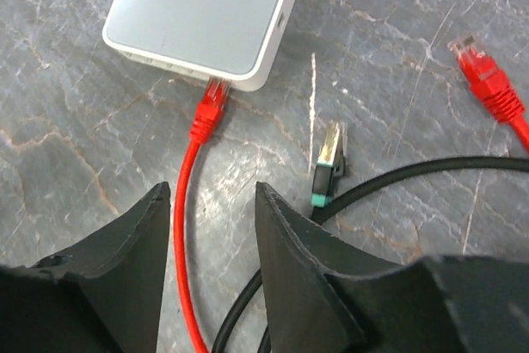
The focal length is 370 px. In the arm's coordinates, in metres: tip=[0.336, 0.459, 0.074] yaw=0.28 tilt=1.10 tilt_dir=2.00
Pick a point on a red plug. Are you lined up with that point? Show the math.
Red plug: at (211, 107)
Where the gripper would land if lowered vertically: (245, 199)
Error right in the picture ≈ -0.015 m
Error up in the picture ≈ 0.050 m
Picture right, in the arm's axes = (cos(yaw), sin(yaw)) = (cos(0.28), sin(0.28)) = (0.961, 0.276)
Picture up, in the arm's axes = (-sin(yaw), cos(yaw)) = (-0.276, 0.961)
Move = error right * picture right + error up * picture up = -0.015 * (0.961, 0.276) + 0.050 * (-0.276, 0.961) = (-0.028, 0.044) m
New position = tip + move = (0.336, 0.459) + (-0.028, 0.044) = (0.308, 0.503) m
Distance to move = sqrt((-0.028)^2 + 0.044^2) = 0.052 m
Lined up (within 0.02 m)? 0.052 >= 0.02, so no
